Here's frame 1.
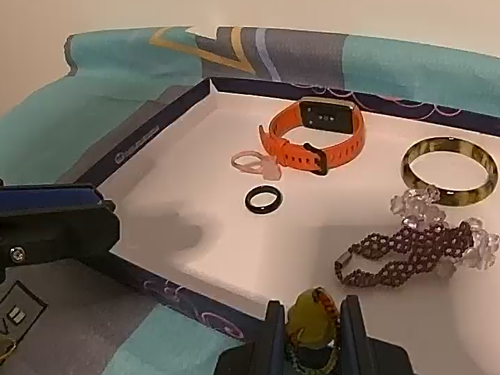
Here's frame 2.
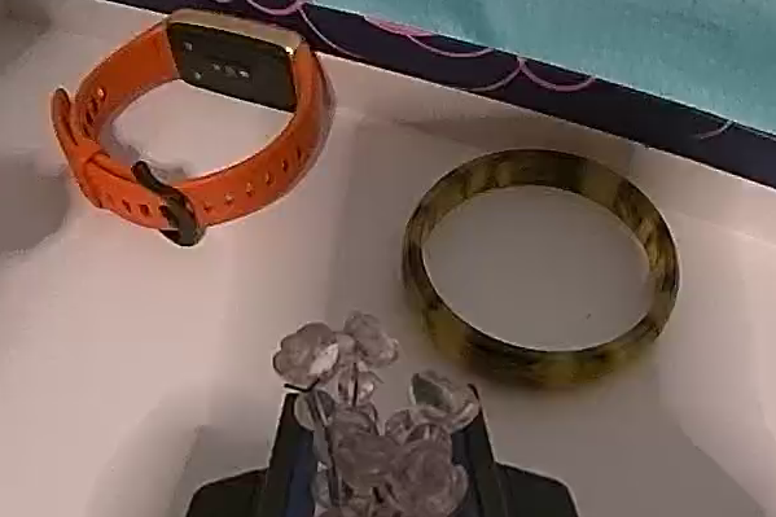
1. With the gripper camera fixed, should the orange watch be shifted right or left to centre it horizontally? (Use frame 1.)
left
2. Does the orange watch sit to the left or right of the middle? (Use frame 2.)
left
